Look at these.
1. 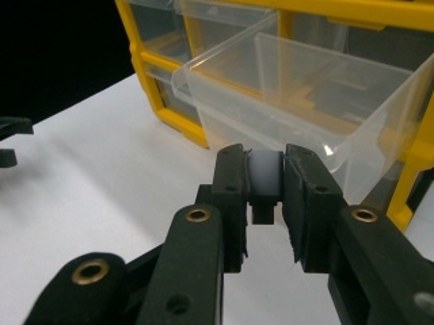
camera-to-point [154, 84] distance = 457 mm
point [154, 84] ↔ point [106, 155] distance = 129 mm
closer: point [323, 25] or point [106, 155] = point [323, 25]
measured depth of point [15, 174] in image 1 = 463 mm
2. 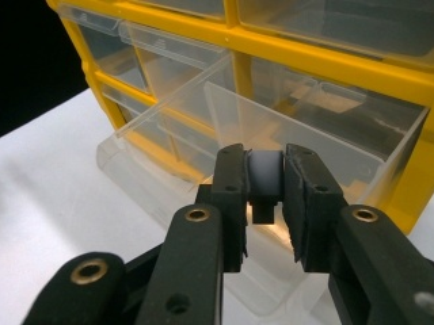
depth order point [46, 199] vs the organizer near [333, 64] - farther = point [46, 199]
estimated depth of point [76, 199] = 400 mm
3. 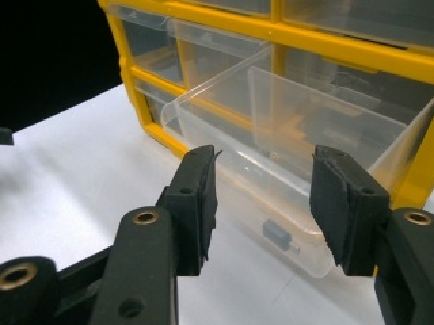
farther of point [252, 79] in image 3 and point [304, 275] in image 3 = point [304, 275] in image 3
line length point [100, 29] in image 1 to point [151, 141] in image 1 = 769 mm
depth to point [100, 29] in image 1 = 1036 mm
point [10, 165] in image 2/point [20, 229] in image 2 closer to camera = point [20, 229] in image 2
